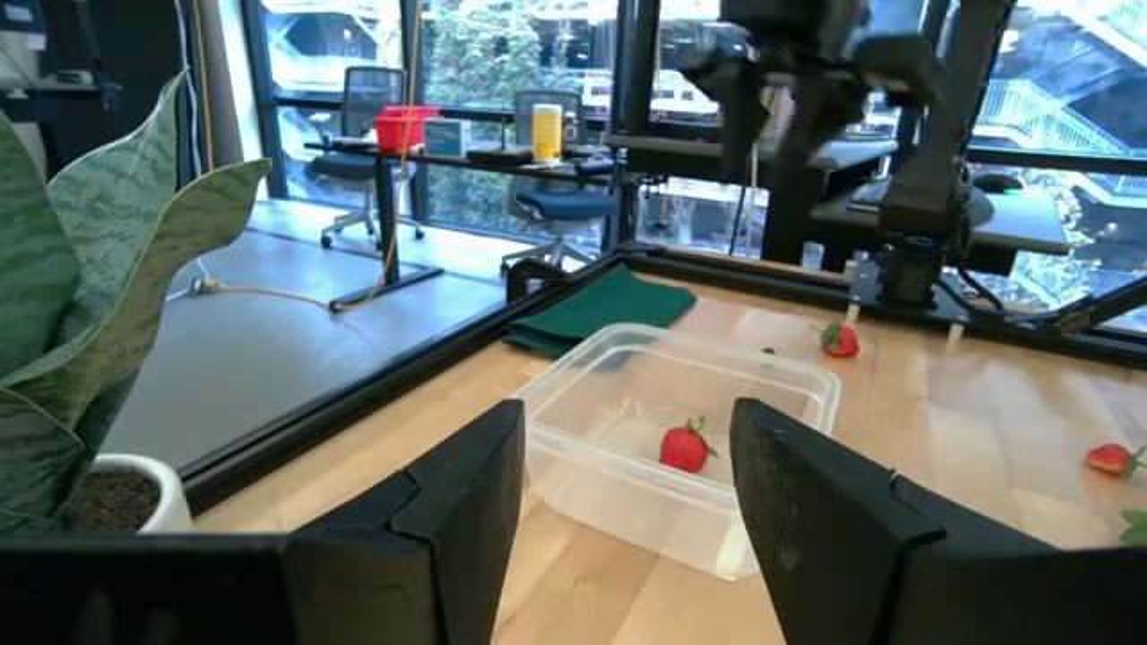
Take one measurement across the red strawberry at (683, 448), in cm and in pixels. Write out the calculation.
Real size ≈ 3.1 cm
Endpoints: (660, 457), (704, 442)
Size in the image = √((704 - 660)² + (457 - 442)²) = 46 px
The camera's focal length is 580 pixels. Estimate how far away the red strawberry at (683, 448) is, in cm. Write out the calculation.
Distance = focal length × real size / size in the image = 580 × 3.1 / 46 = 39.1 cm
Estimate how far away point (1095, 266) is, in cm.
263.4
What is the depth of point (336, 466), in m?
0.386
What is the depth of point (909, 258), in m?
0.670
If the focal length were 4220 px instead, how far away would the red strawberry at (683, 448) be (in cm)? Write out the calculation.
Distance = focal length × real size / size in the image = 4220 × 3.1 / 46 = 284.4 cm
